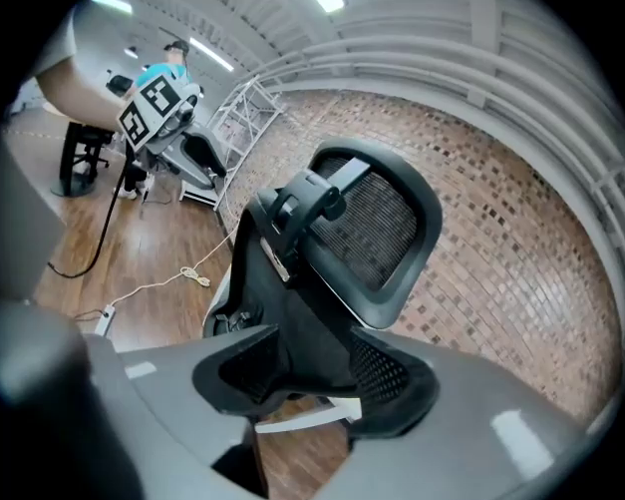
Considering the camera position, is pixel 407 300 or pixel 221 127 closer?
pixel 407 300

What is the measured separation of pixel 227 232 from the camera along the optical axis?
1889mm

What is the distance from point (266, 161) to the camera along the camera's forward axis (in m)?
1.680

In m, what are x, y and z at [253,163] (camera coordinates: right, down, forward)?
(-0.812, -1.192, 1.834)

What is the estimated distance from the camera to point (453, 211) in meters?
0.684

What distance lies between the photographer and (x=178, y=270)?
1055 millimetres

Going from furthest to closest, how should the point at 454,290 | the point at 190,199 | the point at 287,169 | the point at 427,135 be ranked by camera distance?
the point at 190,199
the point at 287,169
the point at 427,135
the point at 454,290

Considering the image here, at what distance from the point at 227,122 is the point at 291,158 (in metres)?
1.254

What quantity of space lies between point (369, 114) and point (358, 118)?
0.353 ft

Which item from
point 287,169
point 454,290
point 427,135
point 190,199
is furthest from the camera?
point 190,199

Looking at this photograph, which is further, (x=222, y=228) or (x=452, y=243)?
(x=222, y=228)

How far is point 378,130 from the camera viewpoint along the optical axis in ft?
3.223

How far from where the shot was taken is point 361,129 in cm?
106.3

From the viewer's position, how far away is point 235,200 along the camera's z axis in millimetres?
1918

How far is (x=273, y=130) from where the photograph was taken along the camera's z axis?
1.747 meters

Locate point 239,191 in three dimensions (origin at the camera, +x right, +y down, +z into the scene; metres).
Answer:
(-1.012, -0.816, 1.902)

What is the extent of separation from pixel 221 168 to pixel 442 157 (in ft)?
4.084

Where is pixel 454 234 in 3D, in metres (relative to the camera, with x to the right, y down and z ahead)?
(0.820, -0.094, 0.673)

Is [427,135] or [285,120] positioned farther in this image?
[285,120]

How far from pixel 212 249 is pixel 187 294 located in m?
0.720

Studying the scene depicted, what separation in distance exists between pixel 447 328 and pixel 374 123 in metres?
1.602

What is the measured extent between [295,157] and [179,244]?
4.900 ft

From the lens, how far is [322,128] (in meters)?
1.292
